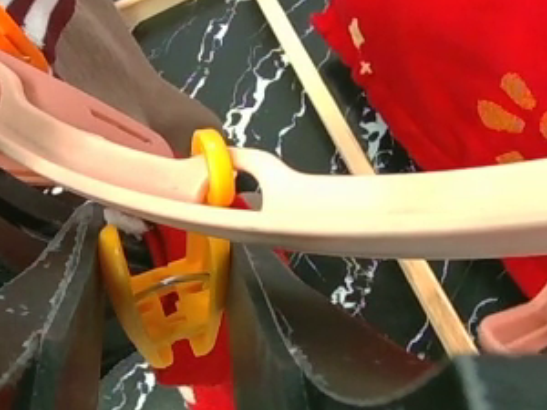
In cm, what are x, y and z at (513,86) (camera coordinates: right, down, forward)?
(12.3, -6.2, 38.5)

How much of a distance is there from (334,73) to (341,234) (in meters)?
0.463

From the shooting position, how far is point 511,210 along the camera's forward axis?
0.302ft

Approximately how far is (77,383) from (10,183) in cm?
9.2

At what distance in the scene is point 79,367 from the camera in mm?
83

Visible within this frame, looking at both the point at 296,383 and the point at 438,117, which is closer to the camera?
the point at 296,383

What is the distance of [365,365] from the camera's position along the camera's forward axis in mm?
77

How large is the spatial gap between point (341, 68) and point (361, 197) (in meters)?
0.464

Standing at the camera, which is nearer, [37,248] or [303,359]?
[303,359]

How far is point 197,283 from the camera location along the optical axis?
0.132m

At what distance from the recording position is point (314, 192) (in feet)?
0.333

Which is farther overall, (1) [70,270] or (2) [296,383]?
(1) [70,270]

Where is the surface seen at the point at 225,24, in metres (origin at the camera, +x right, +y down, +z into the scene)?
(-0.041, -0.153, 0.596)

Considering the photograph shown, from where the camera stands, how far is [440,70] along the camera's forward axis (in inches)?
16.55

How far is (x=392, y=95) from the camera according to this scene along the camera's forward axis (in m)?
0.465

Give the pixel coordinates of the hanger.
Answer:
(409, 208)

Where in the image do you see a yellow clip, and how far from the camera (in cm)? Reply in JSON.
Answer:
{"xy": [163, 292], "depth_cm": 13.3}

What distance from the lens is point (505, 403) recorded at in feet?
0.113
